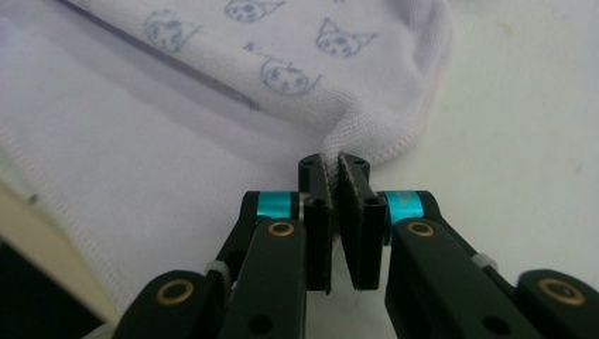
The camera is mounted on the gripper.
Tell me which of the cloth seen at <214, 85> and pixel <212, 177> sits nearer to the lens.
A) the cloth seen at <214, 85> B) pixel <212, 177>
B

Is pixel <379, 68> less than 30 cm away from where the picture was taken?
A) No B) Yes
B

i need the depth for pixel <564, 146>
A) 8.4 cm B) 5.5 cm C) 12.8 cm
C

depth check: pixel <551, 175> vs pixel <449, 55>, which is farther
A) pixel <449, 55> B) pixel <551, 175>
A

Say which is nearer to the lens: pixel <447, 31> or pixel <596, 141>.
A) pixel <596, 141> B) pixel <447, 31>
A

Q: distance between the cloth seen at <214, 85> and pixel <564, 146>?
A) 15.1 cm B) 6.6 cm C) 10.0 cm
A

